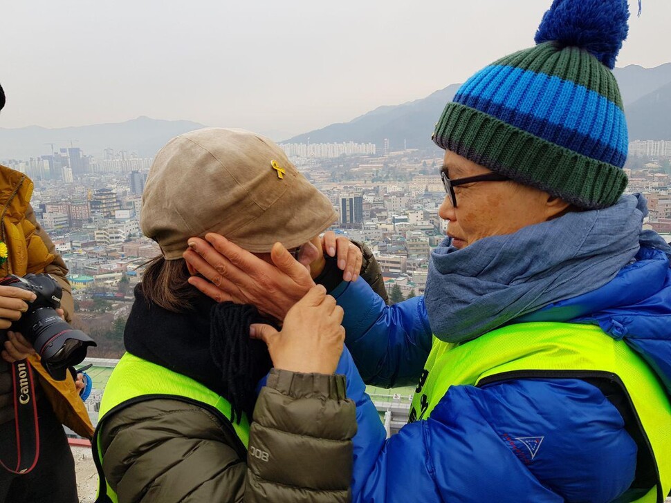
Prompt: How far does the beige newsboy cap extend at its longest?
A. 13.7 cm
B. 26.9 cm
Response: B. 26.9 cm

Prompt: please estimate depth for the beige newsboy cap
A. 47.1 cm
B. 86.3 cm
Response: B. 86.3 cm

